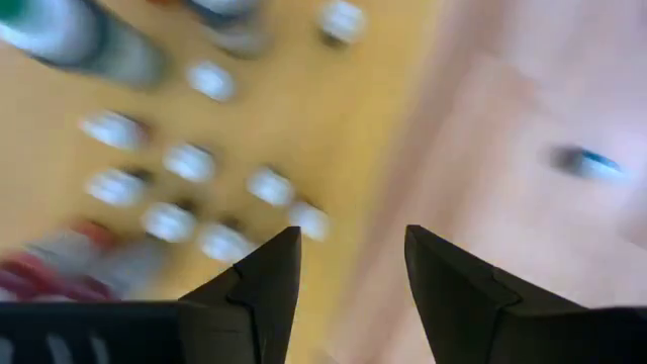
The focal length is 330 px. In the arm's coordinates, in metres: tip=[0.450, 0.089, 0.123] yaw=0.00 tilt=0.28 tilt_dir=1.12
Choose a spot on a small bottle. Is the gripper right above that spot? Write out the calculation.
Small bottle: pixel (66, 31)
Where the gripper would land: (319, 196)
Gap right in the image ≈ -0.101 m
Gap up in the image ≈ 0.074 m
Image right, in the arm's axes = (cos(yaw), sin(yaw)) = (cos(0.00), sin(0.00)) = (1.000, 0.000)
Image up, in the arm's axes = (-sin(yaw), cos(yaw)) = (0.000, 1.000)
Move = gap right × image right + gap up × image up = -0.101 × (1.000, 0.000) + 0.074 × (0.000, 1.000) = (-0.101, 0.074) m
Goal = tip + move = (0.450, 0.089) + (-0.101, 0.074) = (0.349, 0.163) m
Length of the move = √((-0.101)² + 0.074²) = 0.125 m
Lined up (within 0.02 m)? 0.125 ≥ 0.02, so no
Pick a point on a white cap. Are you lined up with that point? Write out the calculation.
White cap: pixel (169, 221)
Where the gripper would land: (319, 196)
Gap right in the image ≈ -0.088 m
Gap up in the image ≈ -0.008 m
Image right, in the arm's axes = (cos(yaw), sin(yaw)) = (cos(0.00), sin(0.00)) = (1.000, 0.000)
Image up, in the arm's axes = (-sin(yaw), cos(yaw)) = (0.000, 1.000)
Move = gap right × image right + gap up × image up = -0.088 × (1.000, 0.000) + (-0.008) × (0.000, 1.000) = (-0.088, -0.008) m
Goal = tip + move = (0.450, 0.089) + (-0.088, -0.008) = (0.362, 0.081) m
Length of the move = √((-0.088)² + (-0.008)²) = 0.088 m
Lined up (within 0.02 m)? 0.088 ≥ 0.02, so no
